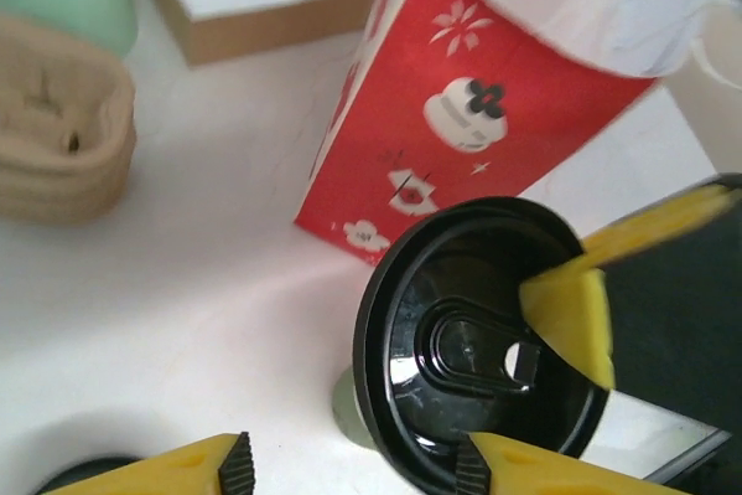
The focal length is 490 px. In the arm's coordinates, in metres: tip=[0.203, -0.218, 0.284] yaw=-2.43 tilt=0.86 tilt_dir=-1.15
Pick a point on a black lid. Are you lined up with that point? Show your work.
Black lid: at (451, 362)
Going straight down, the gripper lands at: (230, 458)
Offset right in the image ≈ 0.046 m
Offset up in the image ≈ 0.028 m
Image right, in the arm's axes = (cos(yaw), sin(yaw)) = (cos(-2.43), sin(-2.43)) = (-0.757, -0.653)
Image up, in the arm's axes = (-sin(yaw), cos(yaw)) = (0.653, -0.757)
Move = offset right * image right + offset up * image up = 0.046 * (-0.757, -0.653) + 0.028 * (0.653, -0.757) = (-0.017, -0.051) m
Target = tip + move = (0.203, -0.218) + (-0.017, -0.051) = (0.186, -0.269) m
Distance to move = sqrt((-0.017)^2 + (-0.051)^2) = 0.054 m
Lined up (within 0.02 m)? 0.054 >= 0.02, so no
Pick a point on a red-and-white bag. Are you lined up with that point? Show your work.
Red-and-white bag: at (460, 109)
Going straight down, the gripper lands at: (230, 458)
Offset right in the image ≈ 0.081 m
Offset up in the image ≈ 0.158 m
Image right, in the arm's axes = (cos(yaw), sin(yaw)) = (cos(-2.43), sin(-2.43)) = (-0.757, -0.653)
Image up, in the arm's axes = (-sin(yaw), cos(yaw)) = (0.653, -0.757)
Move = offset right * image right + offset up * image up = 0.081 * (-0.757, -0.653) + 0.158 * (0.653, -0.757) = (0.042, -0.172) m
Target = tip + move = (0.203, -0.218) + (0.042, -0.172) = (0.245, -0.390) m
Distance to move = sqrt(0.042^2 + (-0.172)^2) = 0.177 m
Lined up (within 0.02 m)? 0.177 >= 0.02, so no
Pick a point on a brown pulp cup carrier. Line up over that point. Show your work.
Brown pulp cup carrier: at (41, 102)
Going straight down, the gripper lands at: (230, 458)
Offset right in the image ≈ -0.145 m
Offset up in the image ≈ 0.220 m
Image right, in the arm's axes = (cos(yaw), sin(yaw)) = (cos(-2.43), sin(-2.43)) = (-0.757, -0.653)
Image up, in the arm's axes = (-sin(yaw), cos(yaw)) = (0.653, -0.757)
Move = offset right * image right + offset up * image up = -0.145 * (-0.757, -0.653) + 0.220 * (0.653, -0.757) = (0.253, -0.072) m
Target = tip + move = (0.203, -0.218) + (0.253, -0.072) = (0.456, -0.290) m
Distance to move = sqrt(0.253^2 + (-0.072)^2) = 0.263 m
Lined up before the move (within 0.02 m)? 0.263 >= 0.02, so no
